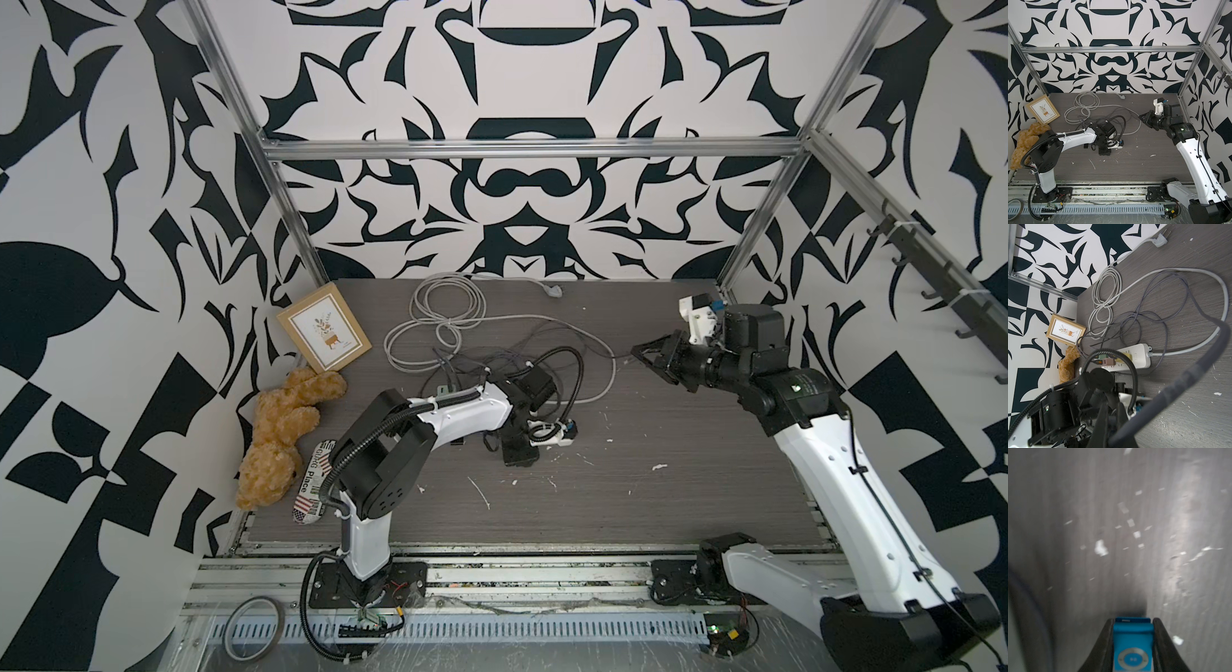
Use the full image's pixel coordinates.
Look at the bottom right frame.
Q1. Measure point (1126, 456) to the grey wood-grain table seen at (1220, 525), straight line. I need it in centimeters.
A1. ~8.2 cm.

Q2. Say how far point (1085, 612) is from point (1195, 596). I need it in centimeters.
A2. ~9.3 cm.

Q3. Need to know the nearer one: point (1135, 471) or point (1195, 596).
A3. Point (1135, 471).

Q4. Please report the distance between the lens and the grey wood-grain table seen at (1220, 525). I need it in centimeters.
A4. ~8.7 cm.

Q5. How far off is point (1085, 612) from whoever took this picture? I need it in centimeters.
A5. ~10.6 cm.

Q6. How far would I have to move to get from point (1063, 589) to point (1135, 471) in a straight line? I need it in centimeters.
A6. ~9.5 cm.

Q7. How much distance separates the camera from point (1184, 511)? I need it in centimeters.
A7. ~8.6 cm.

